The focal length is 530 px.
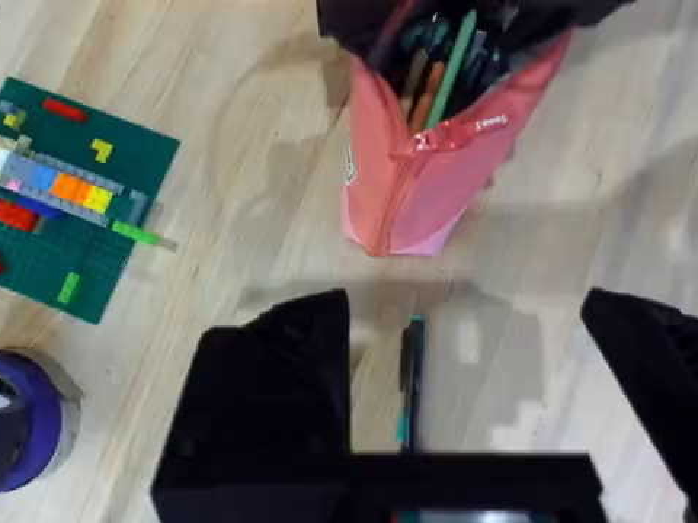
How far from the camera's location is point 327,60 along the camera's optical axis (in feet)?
1.44

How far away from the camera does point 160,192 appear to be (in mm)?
429

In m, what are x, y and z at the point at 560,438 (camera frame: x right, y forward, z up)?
(0.156, 0.390, -0.130)

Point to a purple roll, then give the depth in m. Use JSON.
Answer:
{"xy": [41, 417], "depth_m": 0.358}

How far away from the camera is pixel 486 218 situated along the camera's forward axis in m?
0.42

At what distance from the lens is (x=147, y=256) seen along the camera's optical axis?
42.2 centimetres

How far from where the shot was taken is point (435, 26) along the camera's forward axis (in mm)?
406

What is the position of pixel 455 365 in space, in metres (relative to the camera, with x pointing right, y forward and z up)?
(0.081, 0.401, -0.079)

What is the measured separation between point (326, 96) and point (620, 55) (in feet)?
0.79

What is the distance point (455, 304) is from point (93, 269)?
28.6 cm

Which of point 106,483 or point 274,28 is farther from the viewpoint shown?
point 274,28

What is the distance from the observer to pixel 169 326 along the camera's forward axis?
0.41m

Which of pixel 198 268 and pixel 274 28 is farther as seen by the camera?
pixel 274 28

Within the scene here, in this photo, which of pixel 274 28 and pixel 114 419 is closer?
pixel 114 419

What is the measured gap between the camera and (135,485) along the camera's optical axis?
39.6cm

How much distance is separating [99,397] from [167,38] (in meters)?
0.30

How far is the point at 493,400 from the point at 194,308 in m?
0.24

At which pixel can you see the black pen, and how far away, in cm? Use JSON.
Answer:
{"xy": [410, 381], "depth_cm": 39.4}

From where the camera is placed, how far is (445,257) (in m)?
0.41
